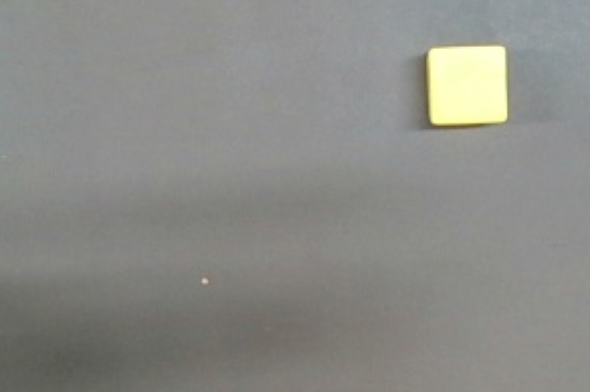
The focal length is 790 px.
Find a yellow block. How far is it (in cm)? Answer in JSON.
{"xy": [465, 85], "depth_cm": 50.4}
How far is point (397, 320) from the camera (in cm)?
57.7
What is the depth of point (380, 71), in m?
0.552
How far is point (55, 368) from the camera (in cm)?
59.4
